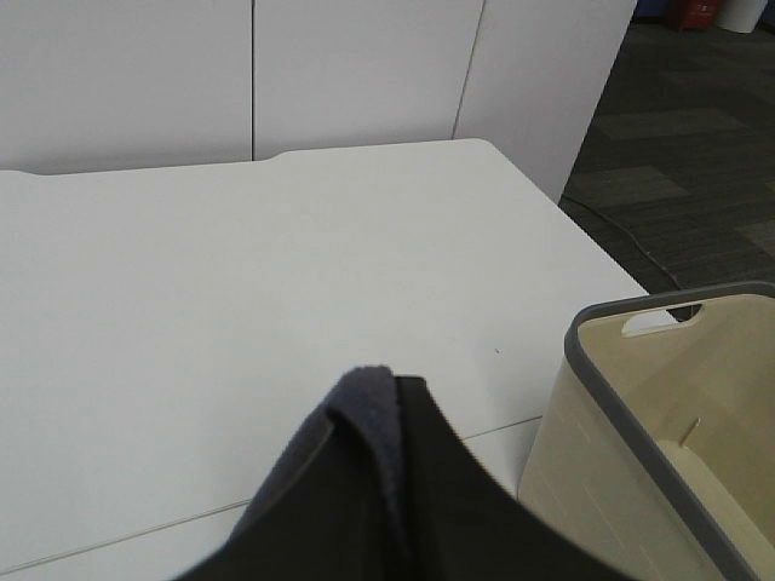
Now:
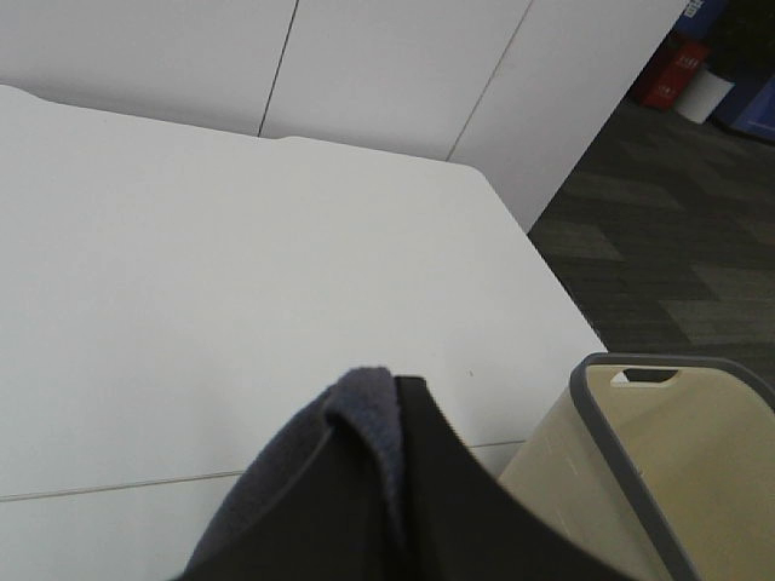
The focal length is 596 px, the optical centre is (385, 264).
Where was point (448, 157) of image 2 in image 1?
[453, 135]
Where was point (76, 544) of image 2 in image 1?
out of view
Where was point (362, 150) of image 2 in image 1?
[360, 149]
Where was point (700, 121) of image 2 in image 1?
[748, 31]
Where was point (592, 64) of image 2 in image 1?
[582, 0]
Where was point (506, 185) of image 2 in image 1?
[524, 148]
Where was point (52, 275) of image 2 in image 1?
[60, 340]
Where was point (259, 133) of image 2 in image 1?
[253, 157]
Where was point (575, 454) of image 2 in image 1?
[584, 420]
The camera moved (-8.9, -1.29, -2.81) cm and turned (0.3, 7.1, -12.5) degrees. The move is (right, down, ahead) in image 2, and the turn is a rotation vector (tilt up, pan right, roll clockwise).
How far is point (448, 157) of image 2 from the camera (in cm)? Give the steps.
Same point in image 1: (453, 135)
Lens distortion: small
Corrected for the turn = (453, 135) rotated by (-0.3, -7.1, 12.5) degrees = (405, 149)
Disparity in x = 405 − 448 = -43 px
Pixels from centre = 405 − 385 = 20 px
Depth = (focal length × move right − pixels from centre × move ahead) ÷ disparity = (596 × (-8.9) − 20 × (-2.81)) ÷ (-43) = (-5304.4 − (-56.2)) ÷ (-43) = -5248.2 ÷ (-43) = 122.1 cm
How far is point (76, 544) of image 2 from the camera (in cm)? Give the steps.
Same point in image 1: out of view, so can't triangulate
Estimated depth ≈ 44.9 cm
